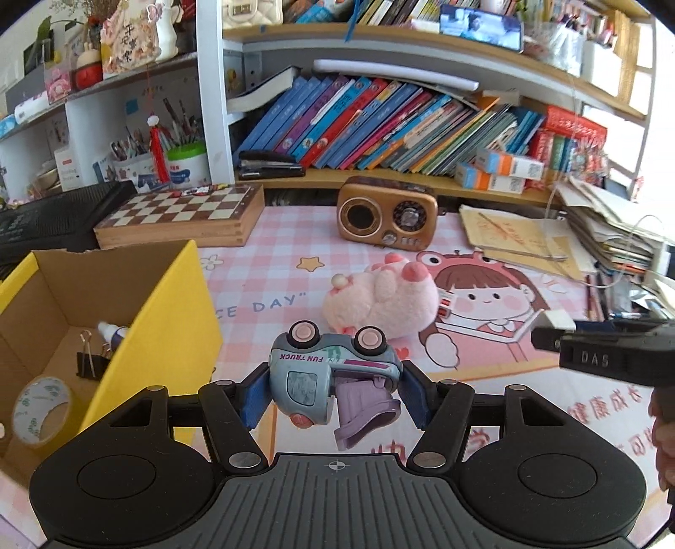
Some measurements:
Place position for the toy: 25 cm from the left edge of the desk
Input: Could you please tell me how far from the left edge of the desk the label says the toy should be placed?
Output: The label says the toy should be placed 25 cm from the left edge of the desk.
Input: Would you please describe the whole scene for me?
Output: A black gripper holds a grey and purple toy vehicle upside down above a desk with a pink checked, cartoon-printed cover. A pink plush toy, a retro-style device, a checkered board and a yellow box holding a roll of tape are on the desk. Behind them are shelves filled with books and stationery, and part of a hand holding another device is visible on the right.
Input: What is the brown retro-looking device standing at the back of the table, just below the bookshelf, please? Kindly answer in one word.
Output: Radio
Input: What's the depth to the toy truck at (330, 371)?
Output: 4.8 inches.
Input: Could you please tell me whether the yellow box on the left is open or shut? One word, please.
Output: Open
